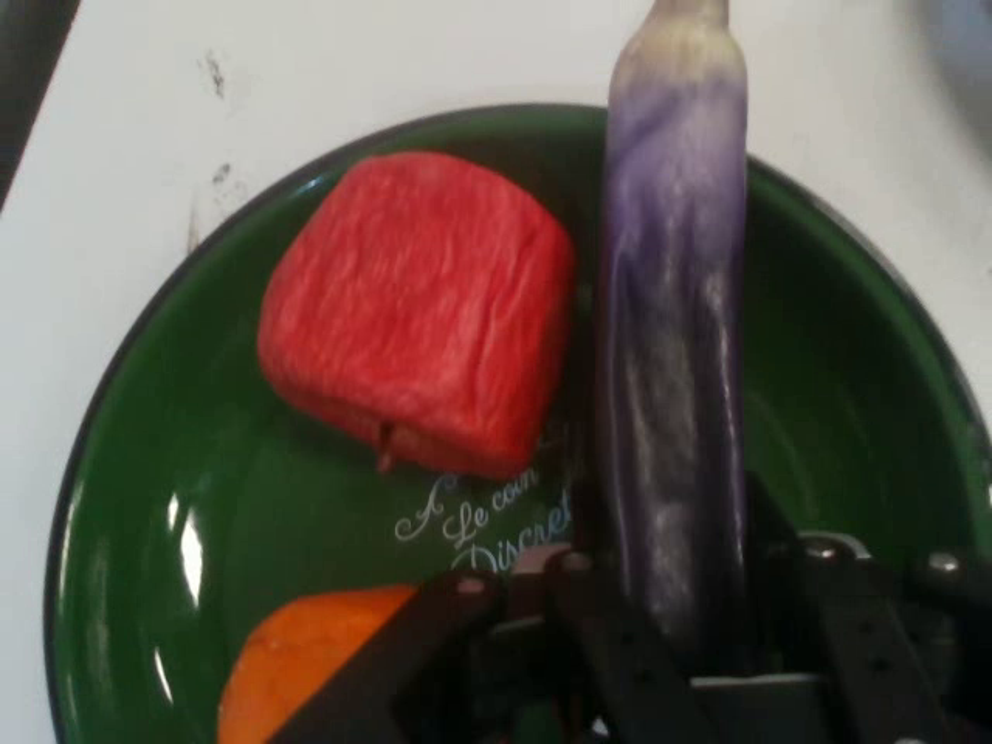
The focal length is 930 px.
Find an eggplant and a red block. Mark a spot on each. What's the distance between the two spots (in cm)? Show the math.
Eggplant: pixel (671, 386), depth: about 16.0 cm
Red block: pixel (416, 310), depth: about 19.7 cm
Gap in the image plane: about 4.9 cm
Depth gap = 19.7 - 16.0 = 3.7 cm
Straight-line distance = sqrt(gap in the image plane^2 + depth gap^2) = sqrt(4.9^2 + 3.7^2) = 6.1 cm
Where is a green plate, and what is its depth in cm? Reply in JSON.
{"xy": [140, 513], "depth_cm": 25.5}
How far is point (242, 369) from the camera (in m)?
0.262
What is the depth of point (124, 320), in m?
0.289
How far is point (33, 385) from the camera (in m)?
0.291
